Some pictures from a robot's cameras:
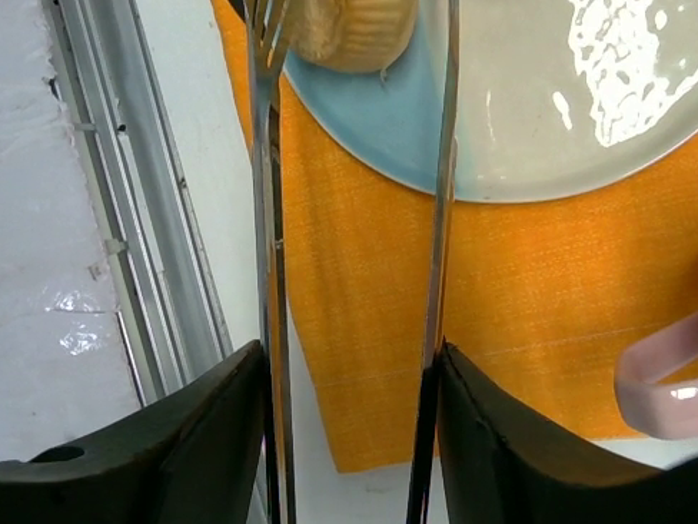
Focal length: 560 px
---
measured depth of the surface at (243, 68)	260 mm
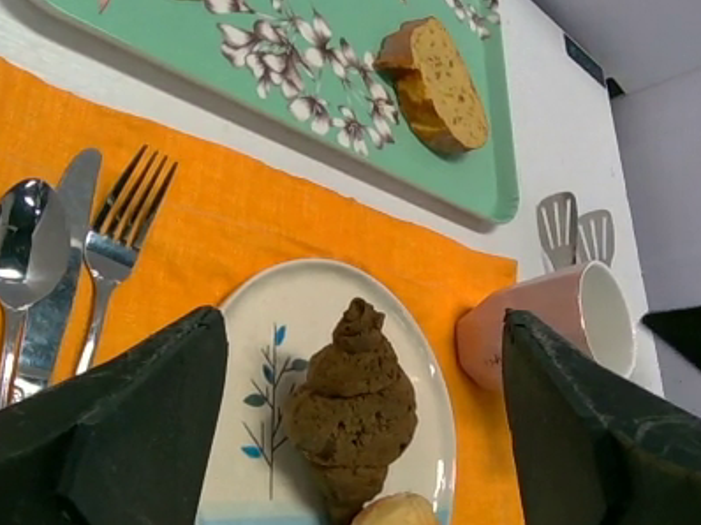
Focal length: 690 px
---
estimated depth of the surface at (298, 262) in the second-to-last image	262 mm
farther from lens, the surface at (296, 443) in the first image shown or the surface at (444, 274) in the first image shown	The surface at (296, 443) in the first image shown
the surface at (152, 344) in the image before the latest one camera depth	304 mm
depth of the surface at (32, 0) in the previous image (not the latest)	297 mm
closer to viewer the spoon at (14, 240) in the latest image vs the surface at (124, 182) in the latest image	The spoon at (14, 240) in the latest image
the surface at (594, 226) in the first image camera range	221 mm
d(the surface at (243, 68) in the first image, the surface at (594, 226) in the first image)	168 mm
